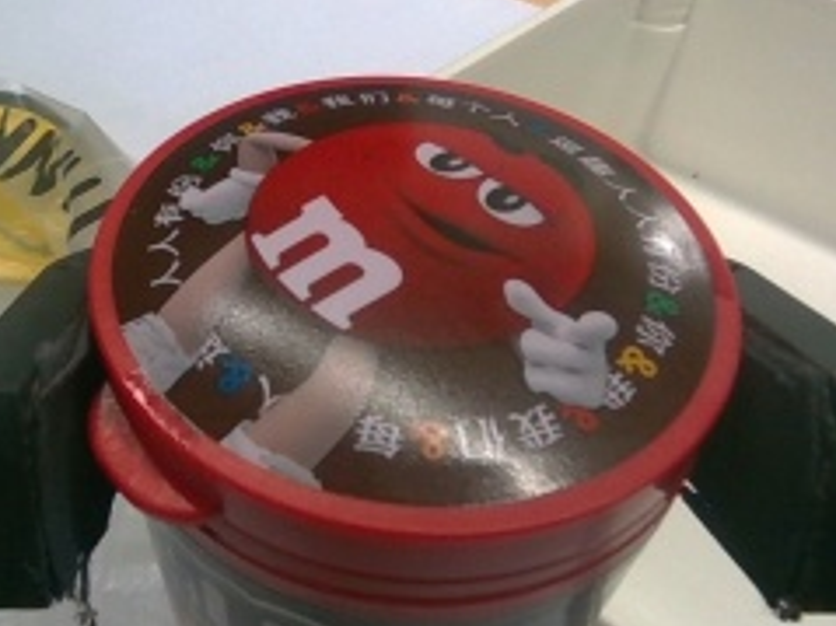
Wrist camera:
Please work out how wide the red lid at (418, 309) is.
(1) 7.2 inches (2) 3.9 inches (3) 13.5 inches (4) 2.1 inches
(4)
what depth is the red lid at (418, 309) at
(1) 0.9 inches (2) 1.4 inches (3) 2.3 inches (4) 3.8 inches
(3)
